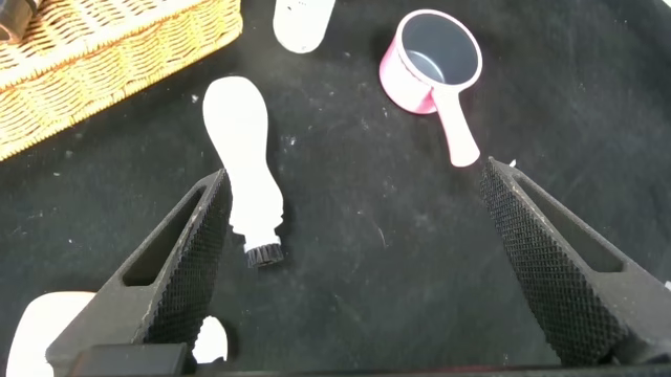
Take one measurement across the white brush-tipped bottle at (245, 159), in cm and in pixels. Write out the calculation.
Physical size ≈ 14.7 cm
Endpoints: (225, 77), (272, 262)
Apparent size = √((272 - 225)² + (262 - 77)²) = 191 px
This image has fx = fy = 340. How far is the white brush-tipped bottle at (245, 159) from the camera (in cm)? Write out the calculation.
Depth = focal length × physical size / apparent size = 340 × 14.7 / 191 = 26.2 cm
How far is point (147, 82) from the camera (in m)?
0.279
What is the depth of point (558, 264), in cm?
8.0
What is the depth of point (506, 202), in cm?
10.1
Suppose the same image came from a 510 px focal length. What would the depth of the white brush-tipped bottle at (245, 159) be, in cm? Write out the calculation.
Depth = focal length × physical size / apparent size = 510 × 14.7 / 191 = 39.3 cm
